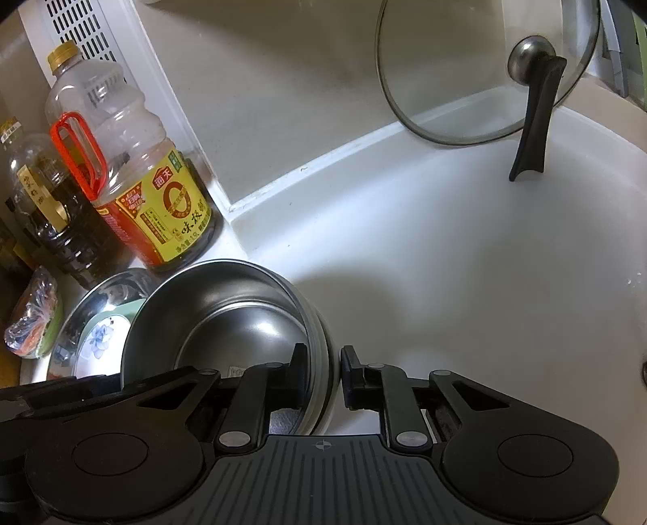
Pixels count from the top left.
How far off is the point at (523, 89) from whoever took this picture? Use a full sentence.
From the lens, the point at (523, 89) is about 33.7 centimetres away.
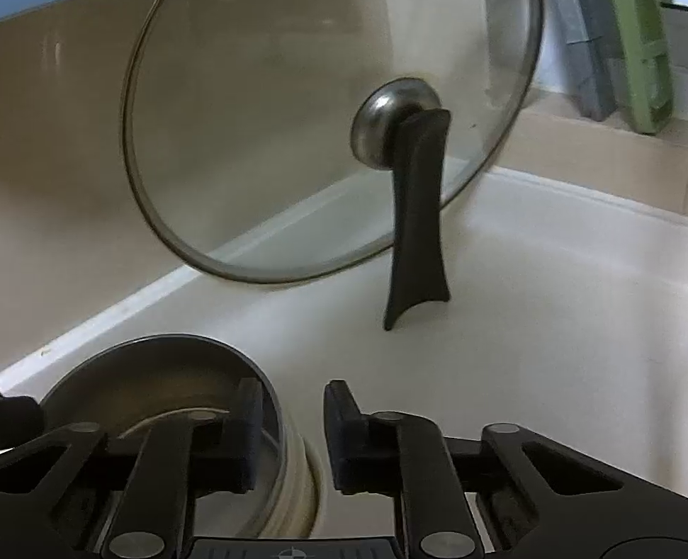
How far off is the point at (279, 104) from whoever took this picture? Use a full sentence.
From the lens, the point at (279, 104) is about 39.8 centimetres away.
